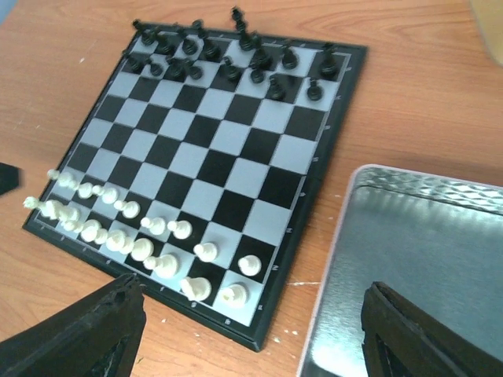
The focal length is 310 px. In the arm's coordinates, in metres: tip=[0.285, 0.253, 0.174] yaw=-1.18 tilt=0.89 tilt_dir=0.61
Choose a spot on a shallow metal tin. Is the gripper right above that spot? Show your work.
Shallow metal tin: pixel (418, 232)
Spot straight below the gripper: (310, 302)
Error right in the image ≈ 0.086 m
Error up in the image ≈ 0.050 m
Image right, in the arm's axes = (cos(yaw), sin(yaw)) = (cos(-1.18), sin(-1.18)) = (0.381, -0.925)
Image up, in the arm's axes = (-sin(yaw), cos(yaw)) = (0.925, 0.381)
Move = error right * image right + error up * image up = 0.086 * (0.381, -0.925) + 0.050 * (0.925, 0.381) = (0.079, -0.060) m
Goal = tip + move = (0.285, 0.253) + (0.079, -0.060) = (0.364, 0.193) m
Distance to move = sqrt(0.079^2 + (-0.060)^2) = 0.099 m
Lined up (within 0.02 m)? 0.099 >= 0.02, so no
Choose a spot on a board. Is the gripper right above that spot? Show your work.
Board: pixel (210, 153)
Spot straight below the gripper: (310, 302)
Error right in the image ≈ -0.082 m
Error up in the image ≈ 0.132 m
Image right, in the arm's axes = (cos(yaw), sin(yaw)) = (cos(-1.18), sin(-1.18)) = (0.381, -0.925)
Image up, in the arm's axes = (-sin(yaw), cos(yaw)) = (0.925, 0.381)
Move = error right * image right + error up * image up = -0.082 * (0.381, -0.925) + 0.132 * (0.925, 0.381) = (0.091, 0.126) m
Goal = tip + move = (0.285, 0.253) + (0.091, 0.126) = (0.376, 0.379) m
Distance to move = sqrt(0.091^2 + 0.126^2) = 0.155 m
Lined up (within 0.02 m)? 0.155 >= 0.02, so no
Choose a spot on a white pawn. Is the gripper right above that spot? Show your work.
White pawn: pixel (181, 228)
Spot straight below the gripper: (310, 302)
Error right in the image ≈ -0.102 m
Error up in the image ≈ 0.059 m
Image right, in the arm's axes = (cos(yaw), sin(yaw)) = (cos(-1.18), sin(-1.18)) = (0.381, -0.925)
Image up, in the arm's axes = (-sin(yaw), cos(yaw)) = (0.925, 0.381)
Move = error right * image right + error up * image up = -0.102 * (0.381, -0.925) + 0.059 * (0.925, 0.381) = (0.016, 0.117) m
Goal = tip + move = (0.285, 0.253) + (0.016, 0.117) = (0.301, 0.370) m
Distance to move = sqrt(0.016^2 + 0.117^2) = 0.118 m
Lined up (within 0.02 m)? 0.118 >= 0.02, so no
